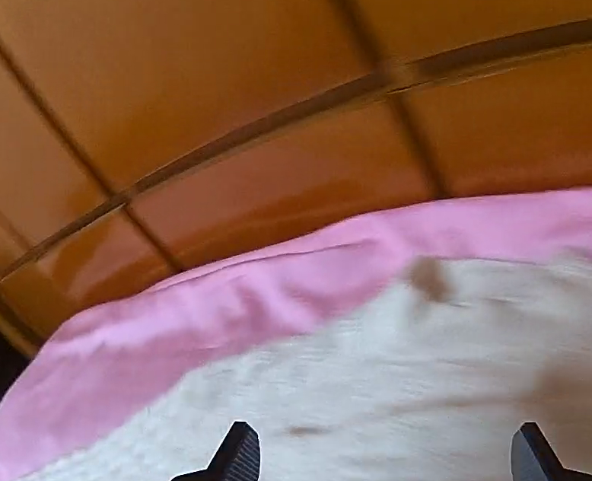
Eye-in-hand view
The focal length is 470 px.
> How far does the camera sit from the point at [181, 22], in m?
about 0.369 m
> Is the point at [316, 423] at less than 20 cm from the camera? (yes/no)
no
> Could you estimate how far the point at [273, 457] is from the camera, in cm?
about 28.4 cm
